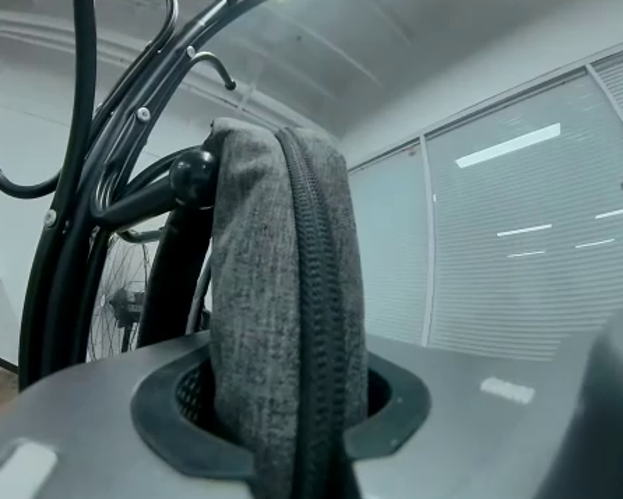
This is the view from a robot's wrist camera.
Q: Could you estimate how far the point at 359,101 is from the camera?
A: 171.7 cm
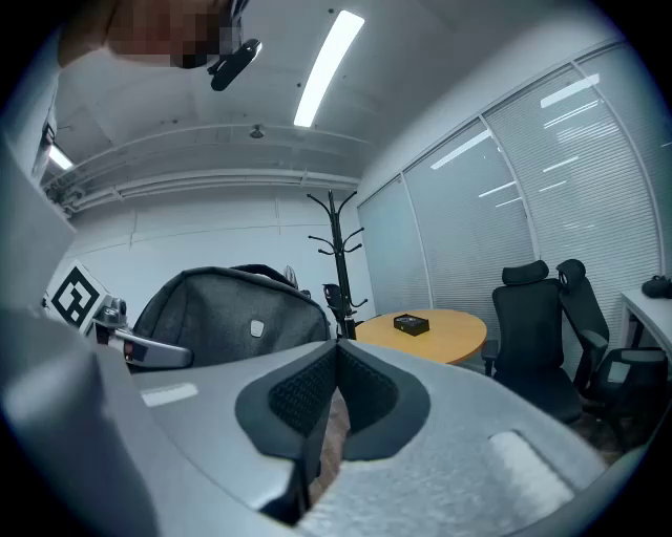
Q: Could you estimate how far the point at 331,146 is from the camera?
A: 226.9 cm
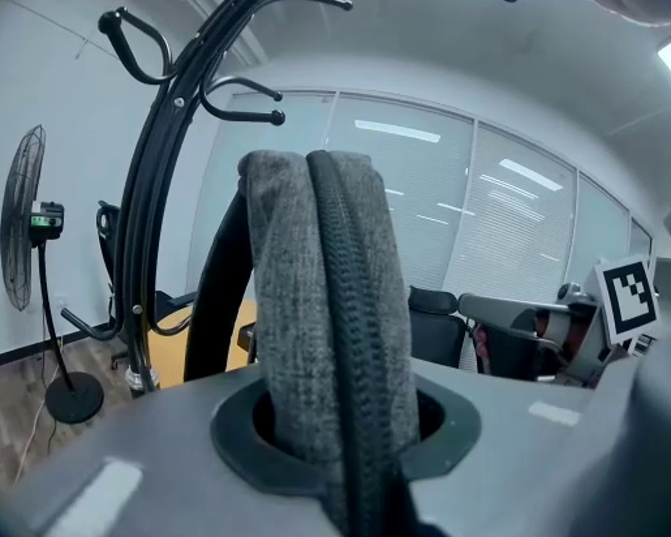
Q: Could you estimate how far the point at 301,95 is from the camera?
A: 125.9 cm
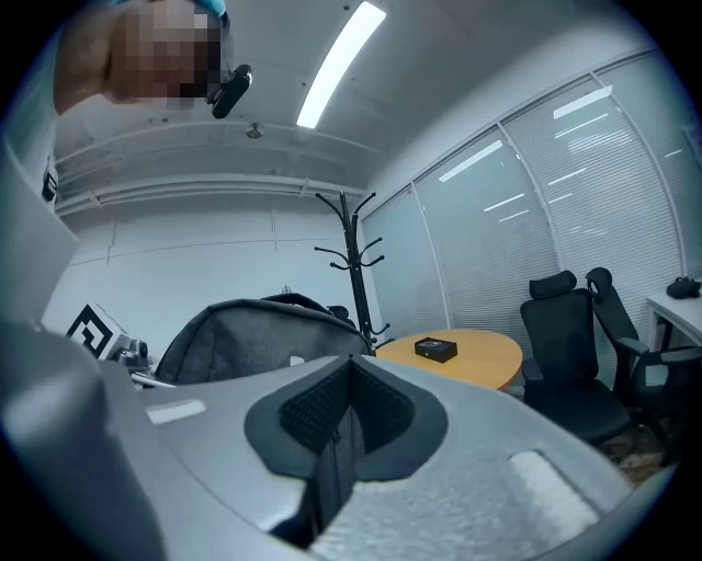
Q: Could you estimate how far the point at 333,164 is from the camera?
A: 232.2 cm
